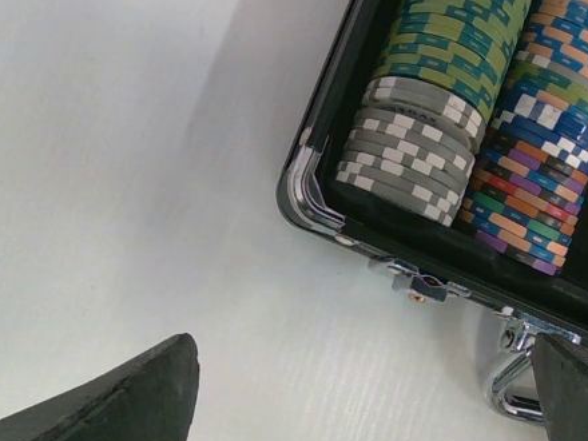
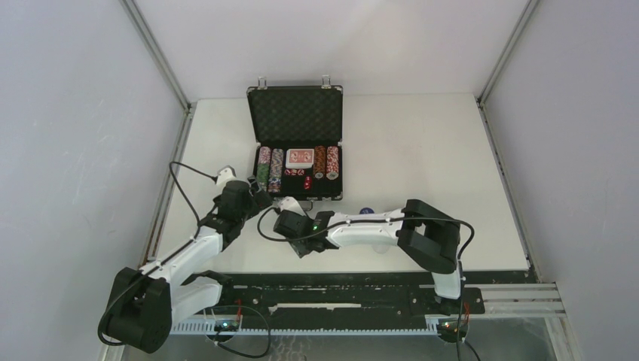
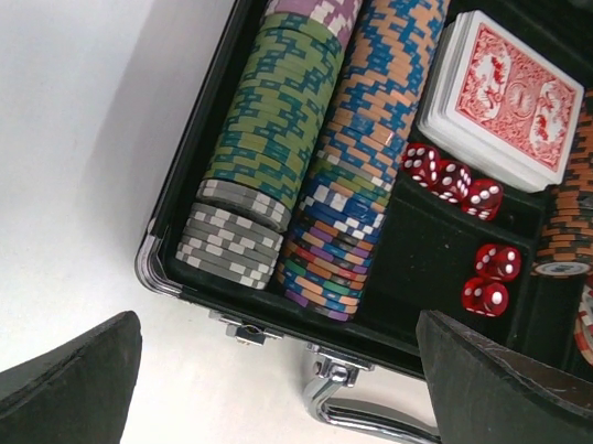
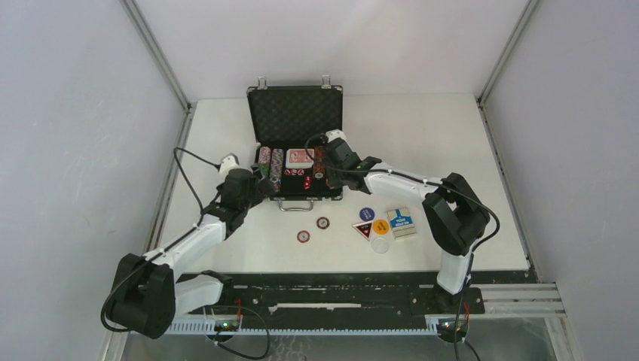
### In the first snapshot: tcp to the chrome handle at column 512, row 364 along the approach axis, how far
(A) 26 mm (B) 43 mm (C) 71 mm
A

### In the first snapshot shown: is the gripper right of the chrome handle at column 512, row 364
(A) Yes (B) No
B

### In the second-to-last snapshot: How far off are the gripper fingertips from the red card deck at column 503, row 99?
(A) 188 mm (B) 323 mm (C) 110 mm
A

